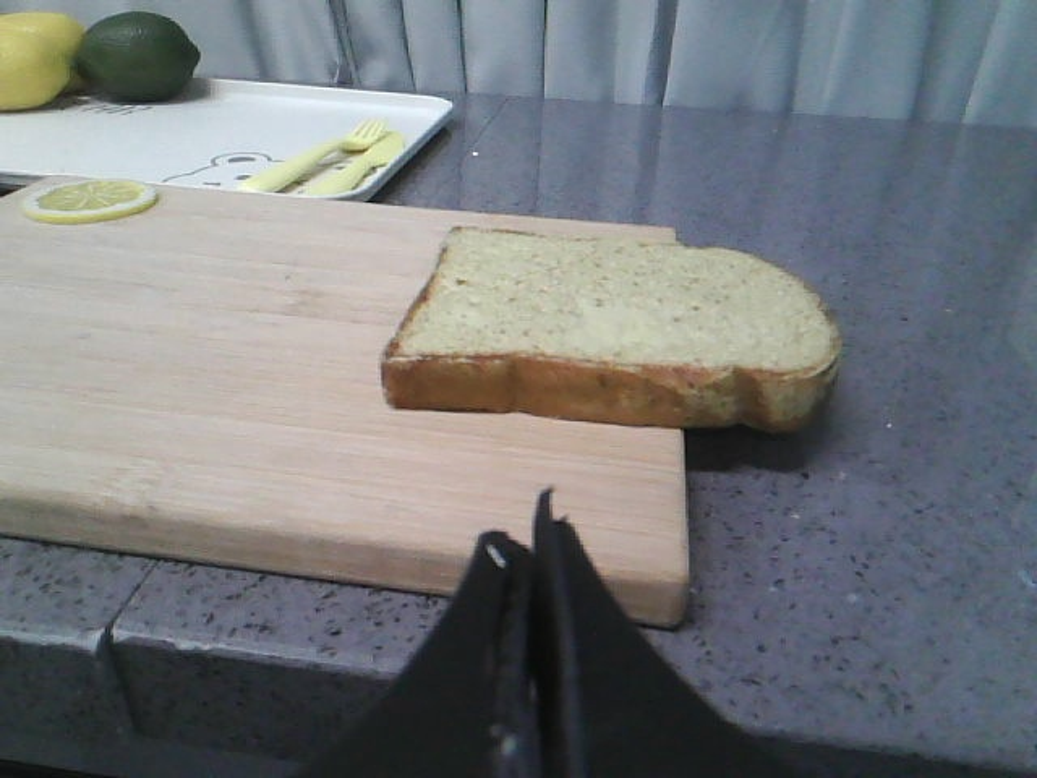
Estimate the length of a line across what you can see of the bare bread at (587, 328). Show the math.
True size ≈ 13.9 cm
Edges: (406, 317), (840, 345)
Size in pixels = sqrt((840 - 406)^2 + (345 - 317)^2) = 435 px
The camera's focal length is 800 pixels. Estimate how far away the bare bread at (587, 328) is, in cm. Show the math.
Depth = focal length * true size / size in pixels = 800 * 13.9 / 435 = 25.6 cm
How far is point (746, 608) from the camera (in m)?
0.201
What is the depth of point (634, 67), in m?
0.704
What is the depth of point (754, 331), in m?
0.260
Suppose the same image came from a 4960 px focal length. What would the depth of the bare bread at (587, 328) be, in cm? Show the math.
Depth = focal length * true size / size in pixels = 4960 * 13.9 / 435 = 158.5 cm
